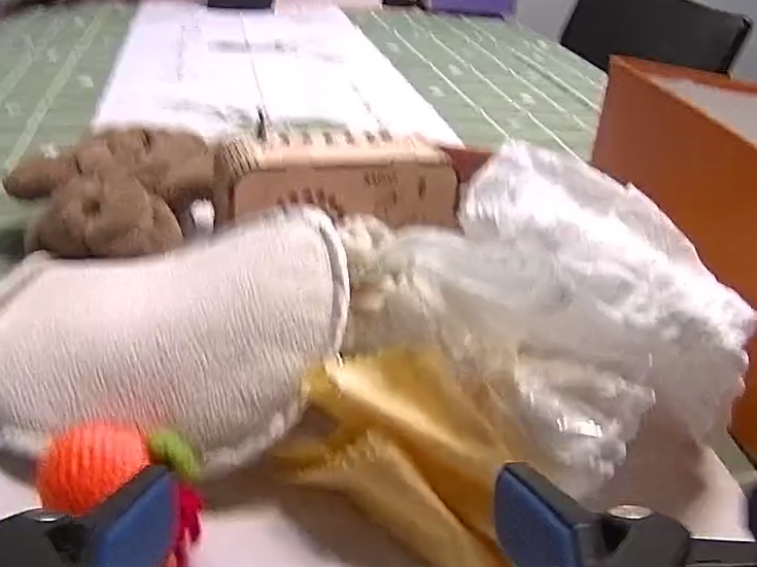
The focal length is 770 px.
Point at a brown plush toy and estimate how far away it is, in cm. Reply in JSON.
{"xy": [105, 202], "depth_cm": 34.4}
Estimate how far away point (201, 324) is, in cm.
26.3
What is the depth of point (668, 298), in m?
0.247
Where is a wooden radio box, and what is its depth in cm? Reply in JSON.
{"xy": [342, 181], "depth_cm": 35.3}
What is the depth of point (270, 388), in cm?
25.4
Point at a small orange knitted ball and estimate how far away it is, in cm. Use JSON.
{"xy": [90, 466], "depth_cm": 21.3}
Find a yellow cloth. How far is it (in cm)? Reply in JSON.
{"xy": [414, 464], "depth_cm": 23.5}
